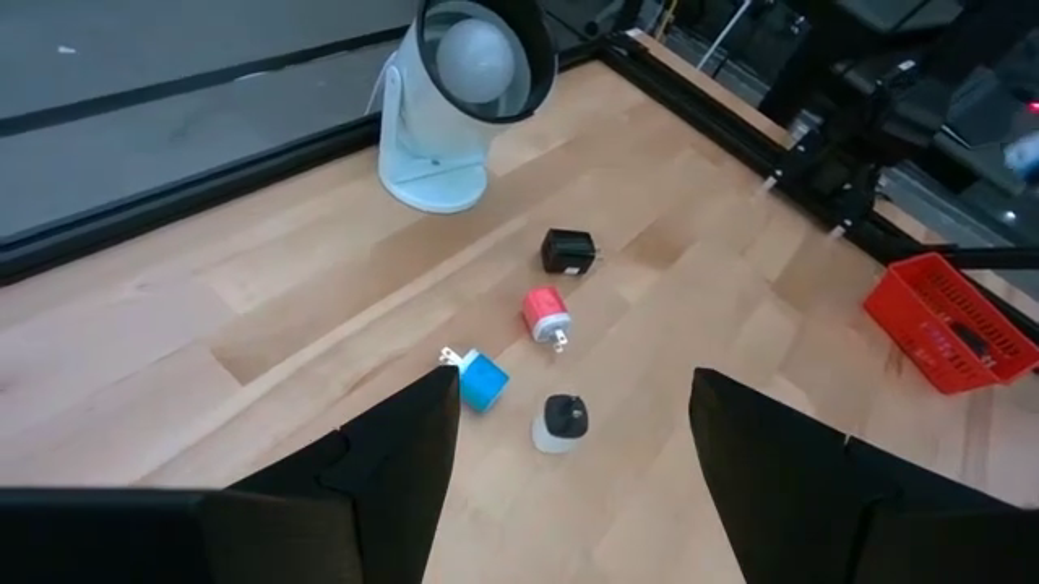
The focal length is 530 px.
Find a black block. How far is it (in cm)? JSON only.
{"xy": [569, 252], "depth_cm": 47.0}
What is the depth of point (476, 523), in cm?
33.2
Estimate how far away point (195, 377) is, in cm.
33.1
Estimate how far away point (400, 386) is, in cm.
37.2
